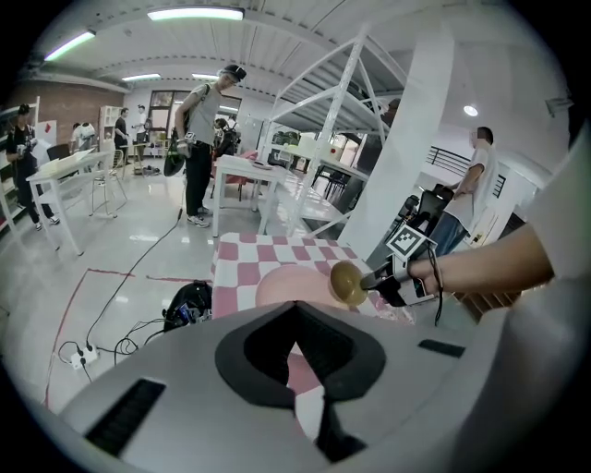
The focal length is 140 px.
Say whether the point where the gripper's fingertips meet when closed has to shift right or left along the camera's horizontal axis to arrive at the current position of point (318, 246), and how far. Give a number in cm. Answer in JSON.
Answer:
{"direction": "right", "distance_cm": 11.0}

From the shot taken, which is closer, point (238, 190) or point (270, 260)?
point (270, 260)

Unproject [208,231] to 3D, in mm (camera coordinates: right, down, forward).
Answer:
(-941, -23, 1432)

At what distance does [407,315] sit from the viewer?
39.1 centimetres

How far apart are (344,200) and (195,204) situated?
1.767 m

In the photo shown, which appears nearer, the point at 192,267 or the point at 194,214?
the point at 192,267

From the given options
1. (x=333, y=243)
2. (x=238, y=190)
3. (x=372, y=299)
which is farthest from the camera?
(x=238, y=190)

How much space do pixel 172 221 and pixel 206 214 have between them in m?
0.436

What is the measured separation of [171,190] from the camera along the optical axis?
6.250 feet

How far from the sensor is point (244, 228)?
169.9cm

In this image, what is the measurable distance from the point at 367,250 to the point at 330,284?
90.6cm

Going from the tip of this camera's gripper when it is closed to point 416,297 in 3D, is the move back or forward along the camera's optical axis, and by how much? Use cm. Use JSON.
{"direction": "forward", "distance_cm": 8.6}

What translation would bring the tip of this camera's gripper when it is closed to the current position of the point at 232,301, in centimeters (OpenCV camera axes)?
(-14.9, 10.8, 18.5)

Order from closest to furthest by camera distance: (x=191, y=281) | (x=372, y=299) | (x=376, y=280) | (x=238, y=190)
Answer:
1. (x=376, y=280)
2. (x=372, y=299)
3. (x=191, y=281)
4. (x=238, y=190)

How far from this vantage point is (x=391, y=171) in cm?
73.7

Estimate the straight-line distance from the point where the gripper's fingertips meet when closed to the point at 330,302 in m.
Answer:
0.308

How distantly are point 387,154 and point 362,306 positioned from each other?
930 millimetres

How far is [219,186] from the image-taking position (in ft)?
3.639

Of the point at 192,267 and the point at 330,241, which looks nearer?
the point at 330,241

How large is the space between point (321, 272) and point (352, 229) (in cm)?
66.6

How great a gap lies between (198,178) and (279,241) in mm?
1310

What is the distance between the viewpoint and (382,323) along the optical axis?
0.206 feet

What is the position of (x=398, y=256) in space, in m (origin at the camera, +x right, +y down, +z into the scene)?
(0.217, 0.047, 0.241)

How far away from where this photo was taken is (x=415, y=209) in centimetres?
366.5

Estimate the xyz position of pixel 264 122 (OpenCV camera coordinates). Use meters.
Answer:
(-0.943, -3.850, 4.022)

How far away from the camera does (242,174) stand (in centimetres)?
112.4

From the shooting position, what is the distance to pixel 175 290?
79.7 cm
